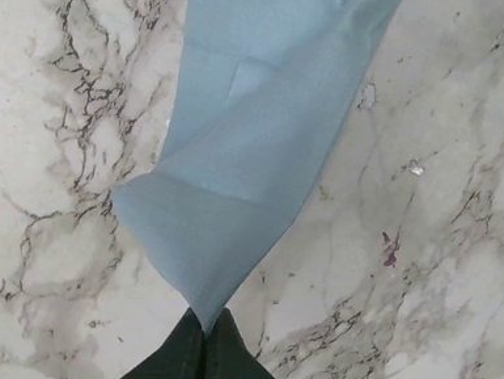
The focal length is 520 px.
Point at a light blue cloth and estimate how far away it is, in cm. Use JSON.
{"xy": [283, 36], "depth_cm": 16.9}
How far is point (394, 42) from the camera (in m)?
0.16
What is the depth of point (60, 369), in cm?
25.9
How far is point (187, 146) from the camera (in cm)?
17.9
